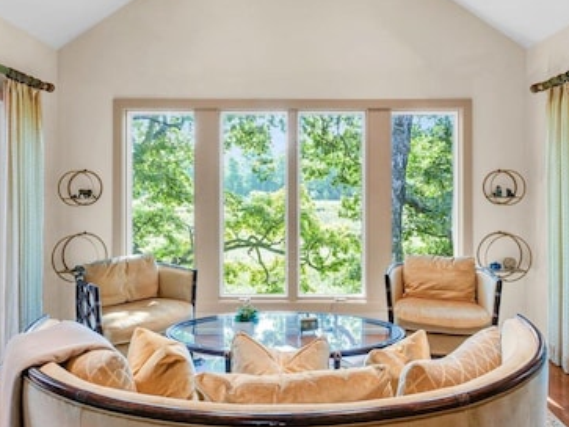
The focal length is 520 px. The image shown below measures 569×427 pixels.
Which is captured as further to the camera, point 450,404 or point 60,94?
point 60,94

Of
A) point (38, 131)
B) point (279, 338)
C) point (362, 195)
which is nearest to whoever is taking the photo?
point (279, 338)

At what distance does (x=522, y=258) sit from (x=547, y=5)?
2.26m

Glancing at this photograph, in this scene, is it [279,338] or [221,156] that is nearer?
[279,338]

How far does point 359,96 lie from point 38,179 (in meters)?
2.94

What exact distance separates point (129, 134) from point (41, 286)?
1583 millimetres

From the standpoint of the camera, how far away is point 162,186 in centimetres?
501

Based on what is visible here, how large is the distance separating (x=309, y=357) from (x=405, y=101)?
136 inches

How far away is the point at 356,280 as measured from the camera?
5087 mm

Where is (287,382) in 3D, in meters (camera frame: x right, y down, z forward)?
(0.01, 0.53, 1.67)

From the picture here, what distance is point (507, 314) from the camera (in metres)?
5.02

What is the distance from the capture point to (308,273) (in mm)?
5090

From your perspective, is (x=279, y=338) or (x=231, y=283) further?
(x=231, y=283)

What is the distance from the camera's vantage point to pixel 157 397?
1566 mm

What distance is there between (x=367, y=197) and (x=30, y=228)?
9.73 feet

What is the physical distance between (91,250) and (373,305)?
273 cm

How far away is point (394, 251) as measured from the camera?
502 centimetres

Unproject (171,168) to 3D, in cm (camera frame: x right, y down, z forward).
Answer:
(-110, -44, 499)

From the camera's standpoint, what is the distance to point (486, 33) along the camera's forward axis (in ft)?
15.7

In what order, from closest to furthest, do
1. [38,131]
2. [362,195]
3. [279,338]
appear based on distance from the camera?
[279,338], [38,131], [362,195]

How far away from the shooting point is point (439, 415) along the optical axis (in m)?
1.53

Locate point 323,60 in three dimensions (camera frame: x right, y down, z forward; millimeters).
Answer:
(371, -1453, 4806)

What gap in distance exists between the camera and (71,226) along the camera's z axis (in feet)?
16.1
